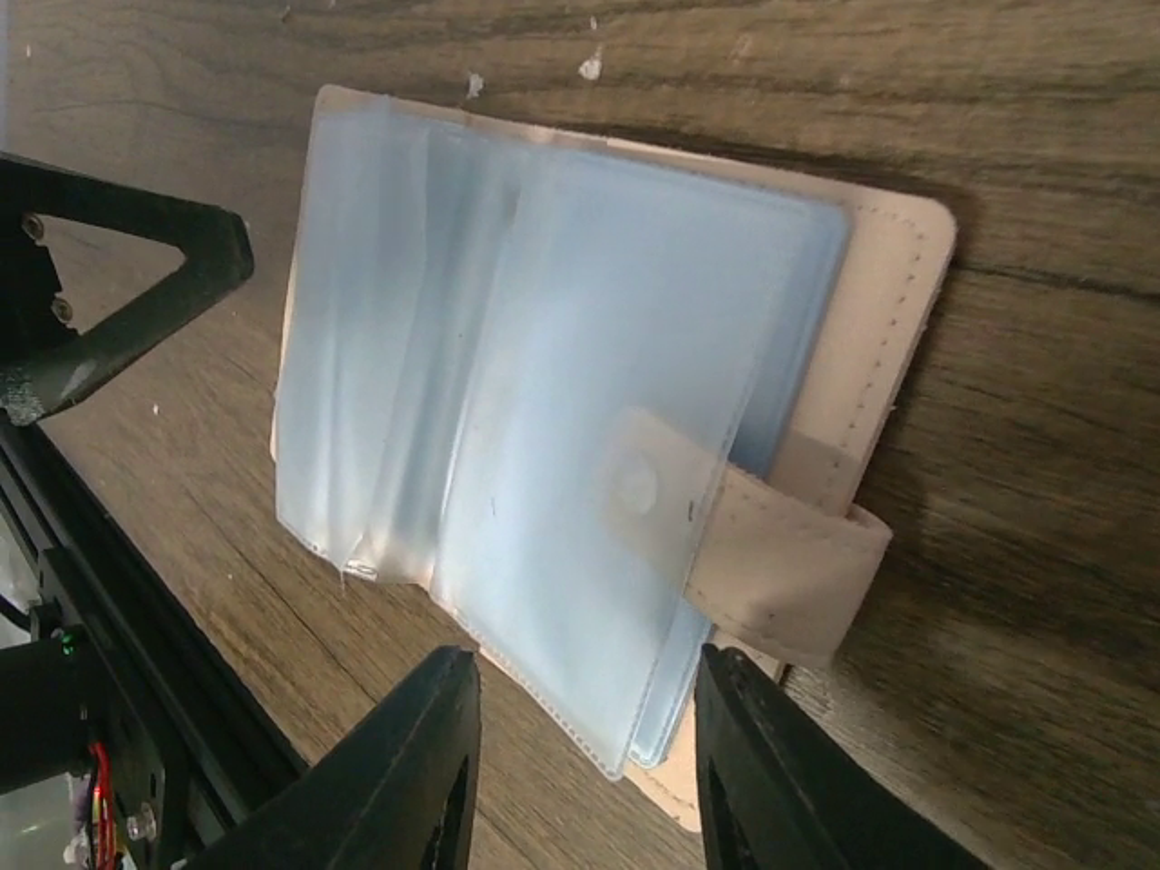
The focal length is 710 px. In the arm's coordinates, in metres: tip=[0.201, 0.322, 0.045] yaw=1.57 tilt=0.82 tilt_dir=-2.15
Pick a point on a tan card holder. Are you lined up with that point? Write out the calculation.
Tan card holder: at (787, 557)
Where the gripper would land, going straight down: (670, 655)
Error right in the image ≈ 0.020 m
Error up in the image ≈ 0.018 m
Image right, in the arm's axes = (cos(yaw), sin(yaw)) = (cos(1.57), sin(1.57)) = (0.001, 1.000)
Image up, in the arm's axes = (-sin(yaw), cos(yaw)) = (-1.000, 0.001)
Move = error right × image right + error up × image up = 0.020 × (0.001, 1.000) + 0.018 × (-1.000, 0.001) = (-0.018, 0.020) m
Goal = tip + move = (0.201, 0.322) + (-0.018, 0.020) = (0.183, 0.342) m
Distance to move = √((-0.018)² + 0.020²) = 0.027 m
Lined up (within 0.02 m)? 0.027 ≥ 0.02, so no
